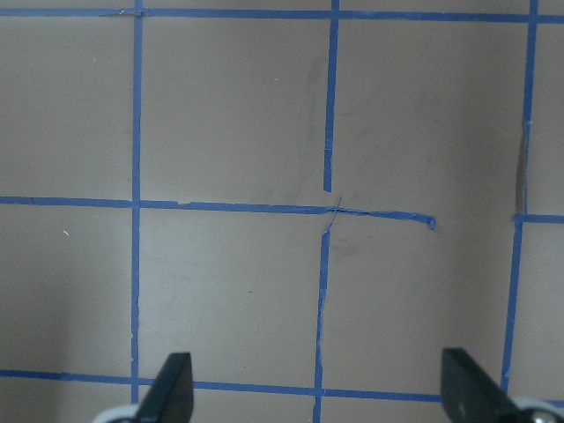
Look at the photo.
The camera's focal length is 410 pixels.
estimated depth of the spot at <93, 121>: 51.9 cm.
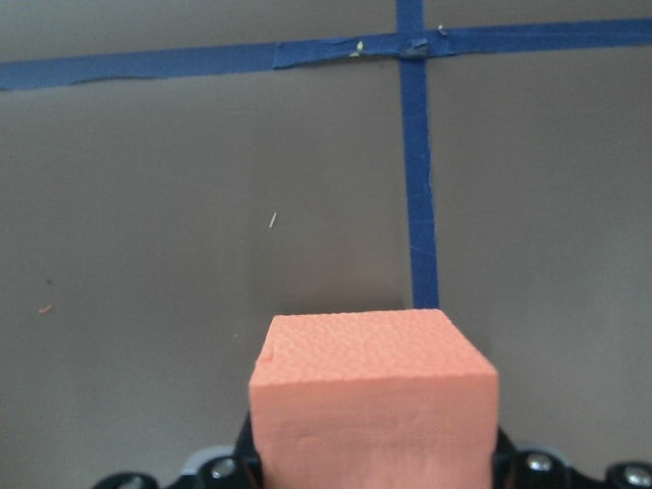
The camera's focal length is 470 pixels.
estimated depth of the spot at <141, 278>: 17.2 cm.
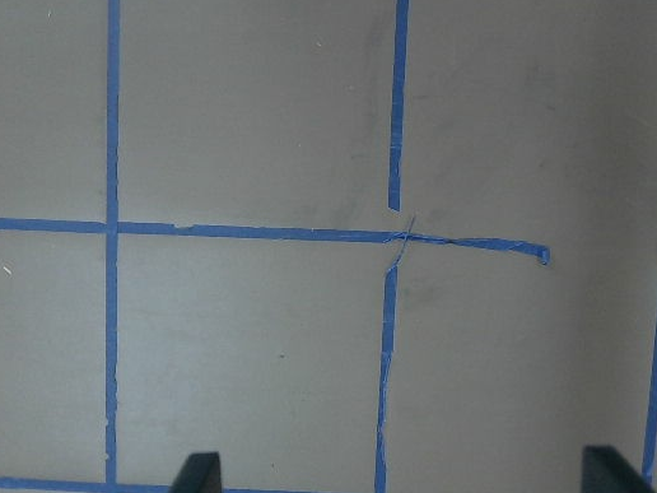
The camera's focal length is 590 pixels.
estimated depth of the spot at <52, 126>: 51.7 cm.
